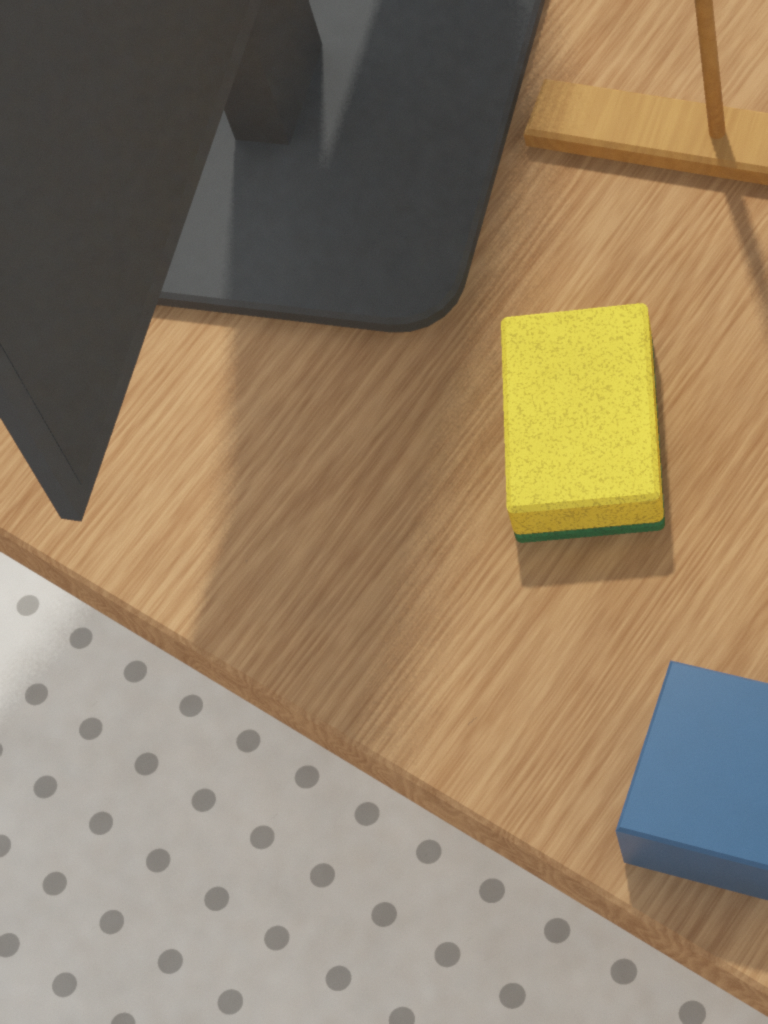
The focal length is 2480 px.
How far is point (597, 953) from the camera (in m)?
1.58
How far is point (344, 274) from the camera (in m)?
1.02
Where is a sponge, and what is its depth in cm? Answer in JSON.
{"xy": [581, 424], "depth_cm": 95.0}
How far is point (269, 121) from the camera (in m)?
1.05
